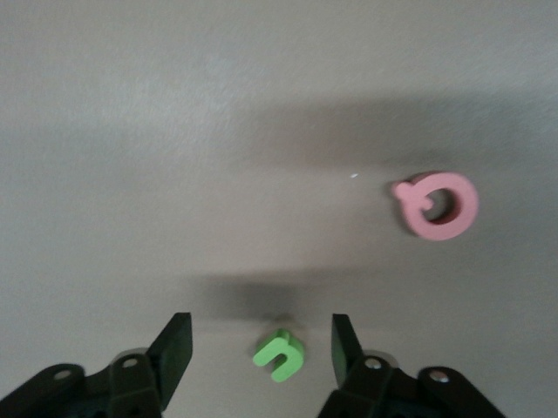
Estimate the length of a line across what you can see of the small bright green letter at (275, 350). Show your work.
True span ≈ 2.5 cm
Edges: (265, 340), (296, 371)
Apparent span = sqrt((296 - 265)^2 + (371 - 340)^2) = 44 px
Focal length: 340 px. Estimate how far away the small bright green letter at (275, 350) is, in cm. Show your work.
Depth = focal length * true span / apparent span = 340 * 2.5 / 44 = 19.3 cm
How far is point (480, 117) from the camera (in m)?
0.15
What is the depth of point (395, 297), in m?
0.18
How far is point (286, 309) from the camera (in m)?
0.19
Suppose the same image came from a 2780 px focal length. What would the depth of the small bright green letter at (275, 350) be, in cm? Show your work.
Depth = focal length * true span / apparent span = 2780 * 2.5 / 44 = 158.0 cm
